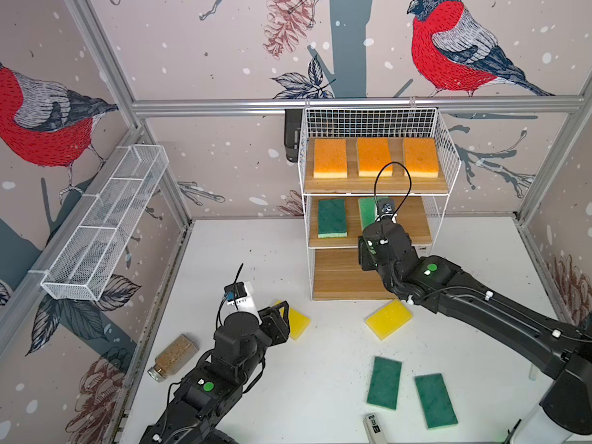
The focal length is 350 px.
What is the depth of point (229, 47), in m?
0.867
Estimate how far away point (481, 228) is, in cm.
119.6
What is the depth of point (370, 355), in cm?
91.1
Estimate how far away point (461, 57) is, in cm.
88.6
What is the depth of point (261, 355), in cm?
64.9
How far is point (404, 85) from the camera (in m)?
0.947
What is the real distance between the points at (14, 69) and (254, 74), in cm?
47.7
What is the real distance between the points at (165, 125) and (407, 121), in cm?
68.6
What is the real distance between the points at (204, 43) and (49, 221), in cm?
52.4
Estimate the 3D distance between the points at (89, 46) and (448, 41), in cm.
83.9
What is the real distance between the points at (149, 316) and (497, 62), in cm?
118.0
